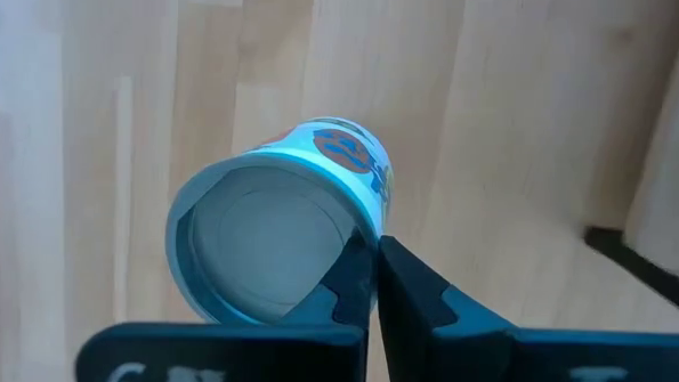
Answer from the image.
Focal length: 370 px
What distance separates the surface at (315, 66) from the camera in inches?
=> Roughly 9.5 in from the viewpoint.
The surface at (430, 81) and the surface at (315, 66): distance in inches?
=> Approximately 2.9 in.
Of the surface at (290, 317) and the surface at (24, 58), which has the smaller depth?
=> The surface at (290, 317) is nearer the lens.
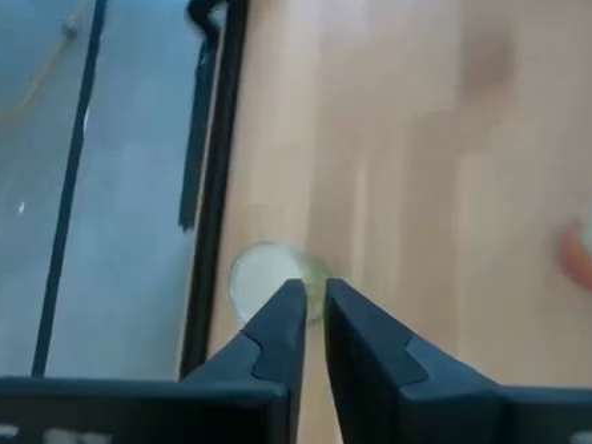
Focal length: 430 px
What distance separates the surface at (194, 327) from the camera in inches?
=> Roughly 17.6 in from the viewpoint.
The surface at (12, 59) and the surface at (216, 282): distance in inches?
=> Approximately 87.3 in.
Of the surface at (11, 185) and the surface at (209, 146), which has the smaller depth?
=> The surface at (209, 146) is nearer the lens.
